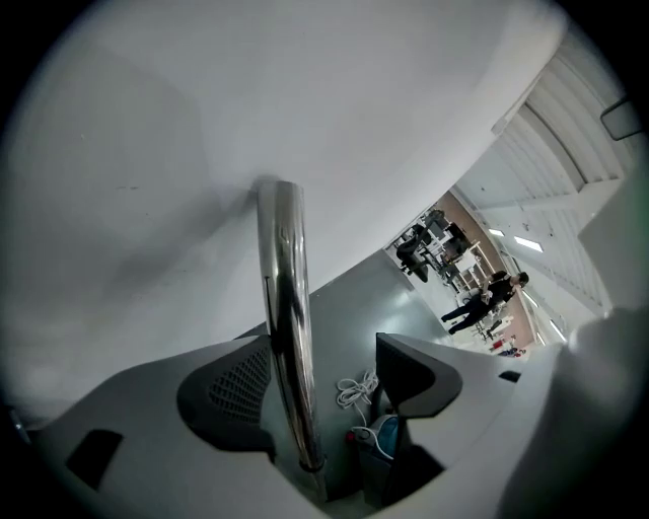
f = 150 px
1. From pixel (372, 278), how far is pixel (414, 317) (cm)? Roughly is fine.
60 centimeters
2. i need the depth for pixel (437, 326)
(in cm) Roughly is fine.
151 centimeters
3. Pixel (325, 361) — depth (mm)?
615 millimeters
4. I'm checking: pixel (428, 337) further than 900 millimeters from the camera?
yes
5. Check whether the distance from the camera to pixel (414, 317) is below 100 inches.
yes
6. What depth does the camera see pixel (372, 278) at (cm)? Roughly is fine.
126 centimeters
